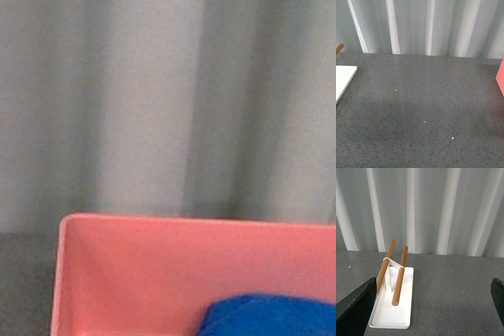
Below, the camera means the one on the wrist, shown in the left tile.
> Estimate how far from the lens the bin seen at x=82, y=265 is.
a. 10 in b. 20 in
b
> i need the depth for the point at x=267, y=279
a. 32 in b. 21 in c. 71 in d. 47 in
b
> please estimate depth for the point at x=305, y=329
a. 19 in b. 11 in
a
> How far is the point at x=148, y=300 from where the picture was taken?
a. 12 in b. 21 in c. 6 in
b
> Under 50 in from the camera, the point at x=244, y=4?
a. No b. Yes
b
